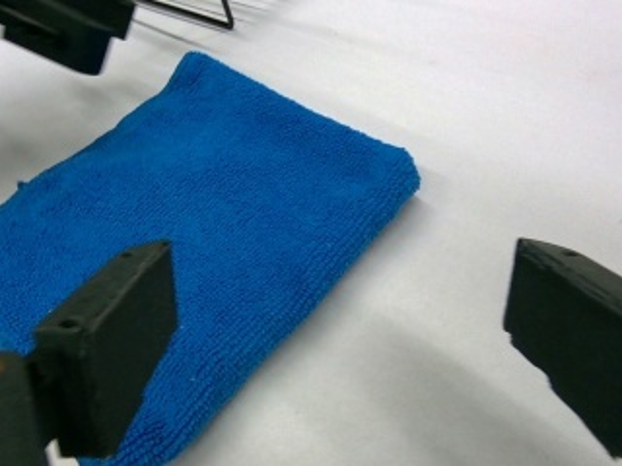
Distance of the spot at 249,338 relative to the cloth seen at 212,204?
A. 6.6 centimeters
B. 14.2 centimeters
A
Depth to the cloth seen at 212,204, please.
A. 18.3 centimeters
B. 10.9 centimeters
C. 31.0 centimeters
A
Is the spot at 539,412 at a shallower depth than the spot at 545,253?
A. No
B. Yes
A
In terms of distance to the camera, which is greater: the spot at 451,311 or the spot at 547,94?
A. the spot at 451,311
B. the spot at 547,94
B
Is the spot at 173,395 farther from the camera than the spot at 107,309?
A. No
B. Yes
B
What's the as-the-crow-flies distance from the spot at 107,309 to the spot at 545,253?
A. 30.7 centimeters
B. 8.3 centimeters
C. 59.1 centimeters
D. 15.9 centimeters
B
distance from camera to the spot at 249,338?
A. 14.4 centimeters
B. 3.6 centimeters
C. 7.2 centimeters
A
